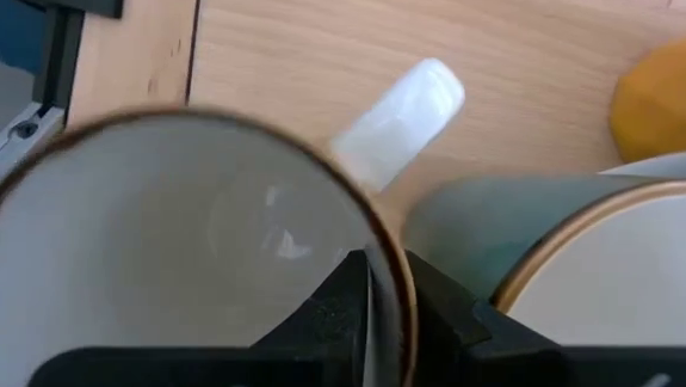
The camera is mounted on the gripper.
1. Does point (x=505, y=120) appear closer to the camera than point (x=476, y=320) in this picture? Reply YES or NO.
NO
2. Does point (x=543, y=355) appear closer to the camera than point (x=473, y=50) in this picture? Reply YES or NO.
YES
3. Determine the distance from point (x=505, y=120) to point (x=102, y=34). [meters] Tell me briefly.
Straight line: 0.224 meters.
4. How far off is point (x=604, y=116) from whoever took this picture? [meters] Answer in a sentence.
The depth is 0.202 meters.
